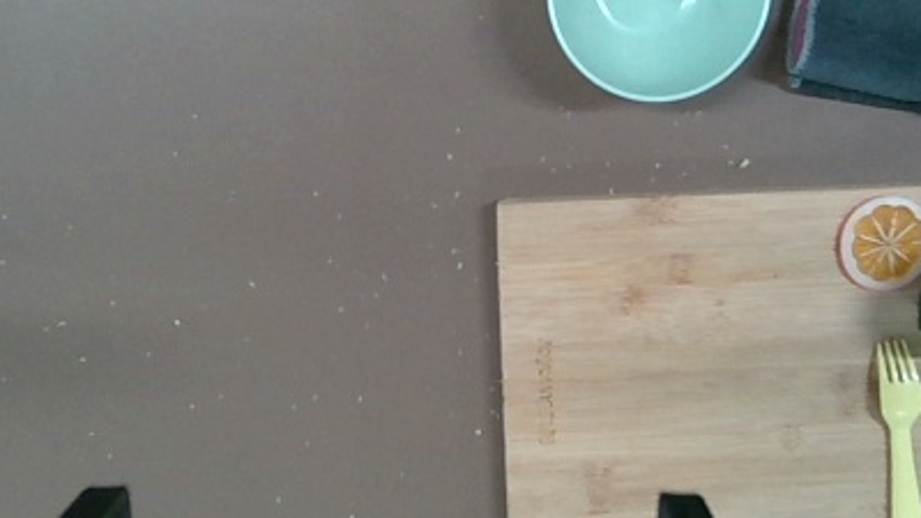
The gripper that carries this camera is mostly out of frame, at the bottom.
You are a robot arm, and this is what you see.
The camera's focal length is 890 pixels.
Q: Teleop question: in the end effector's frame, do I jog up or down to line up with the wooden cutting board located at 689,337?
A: down
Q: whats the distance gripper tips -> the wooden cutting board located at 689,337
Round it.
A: 41 centimeters
